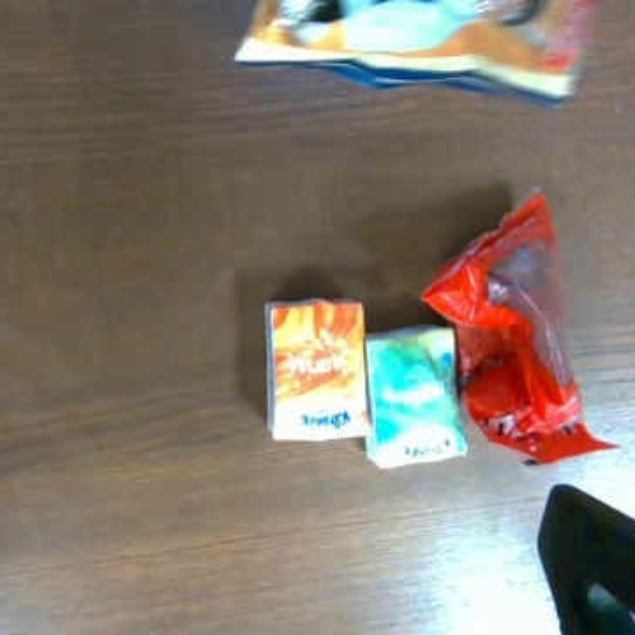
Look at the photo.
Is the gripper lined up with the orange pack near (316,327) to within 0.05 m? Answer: Nope
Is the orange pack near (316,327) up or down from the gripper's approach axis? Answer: Down
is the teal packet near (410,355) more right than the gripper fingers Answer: Yep
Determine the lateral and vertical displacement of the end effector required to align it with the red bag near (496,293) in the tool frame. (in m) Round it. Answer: Right 0.13 m, then down 0.06 m
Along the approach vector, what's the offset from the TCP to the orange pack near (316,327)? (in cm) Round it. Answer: ~20 cm
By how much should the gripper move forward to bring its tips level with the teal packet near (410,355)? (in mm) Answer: ~205 mm
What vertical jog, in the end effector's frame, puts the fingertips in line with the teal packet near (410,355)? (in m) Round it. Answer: Down 0.08 m
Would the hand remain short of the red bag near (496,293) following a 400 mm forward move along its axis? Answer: Nope
